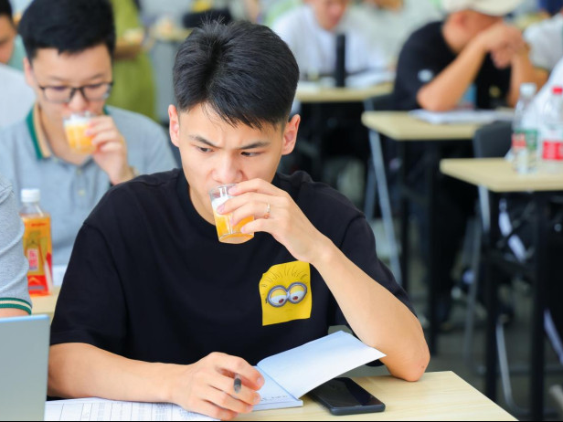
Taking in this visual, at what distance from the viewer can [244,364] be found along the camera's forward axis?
119cm

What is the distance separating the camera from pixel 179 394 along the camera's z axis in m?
1.21

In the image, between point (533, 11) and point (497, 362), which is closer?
point (497, 362)

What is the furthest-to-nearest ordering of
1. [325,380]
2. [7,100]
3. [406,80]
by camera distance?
[406,80]
[7,100]
[325,380]

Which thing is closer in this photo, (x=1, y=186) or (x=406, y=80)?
(x=1, y=186)

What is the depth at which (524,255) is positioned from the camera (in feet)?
10.1

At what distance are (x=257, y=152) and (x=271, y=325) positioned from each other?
33 centimetres

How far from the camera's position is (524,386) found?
3.17 m

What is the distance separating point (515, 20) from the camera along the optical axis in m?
8.67

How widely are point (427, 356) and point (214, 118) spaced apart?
1.72 feet

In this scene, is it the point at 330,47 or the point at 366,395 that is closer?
the point at 366,395

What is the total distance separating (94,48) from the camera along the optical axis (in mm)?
2251

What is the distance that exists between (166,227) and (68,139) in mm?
820

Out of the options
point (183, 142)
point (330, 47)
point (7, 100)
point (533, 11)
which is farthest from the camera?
point (533, 11)

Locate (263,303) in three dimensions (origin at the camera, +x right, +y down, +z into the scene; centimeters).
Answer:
(-3, 16, 153)

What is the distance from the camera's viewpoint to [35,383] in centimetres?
103

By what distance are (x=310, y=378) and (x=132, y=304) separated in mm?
396

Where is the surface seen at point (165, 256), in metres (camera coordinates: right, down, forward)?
(-0.20, 0.08, 1.52)

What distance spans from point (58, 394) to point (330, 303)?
1.68 feet

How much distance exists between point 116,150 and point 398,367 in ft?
3.73

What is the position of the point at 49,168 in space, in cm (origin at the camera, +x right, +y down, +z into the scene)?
(-62, -11, 230)

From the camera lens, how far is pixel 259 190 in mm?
1324

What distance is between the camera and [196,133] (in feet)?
4.64
